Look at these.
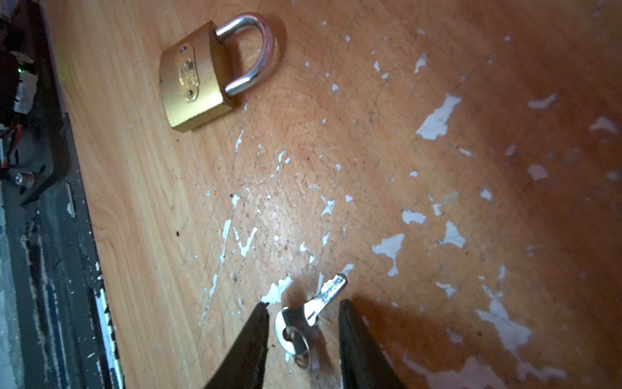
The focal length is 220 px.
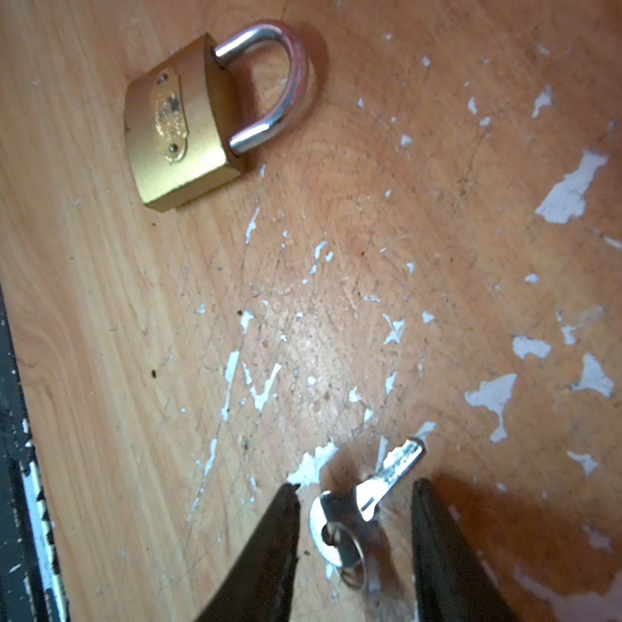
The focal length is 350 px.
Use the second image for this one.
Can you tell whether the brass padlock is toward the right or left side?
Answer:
left
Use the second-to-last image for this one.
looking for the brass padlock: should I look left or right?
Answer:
left
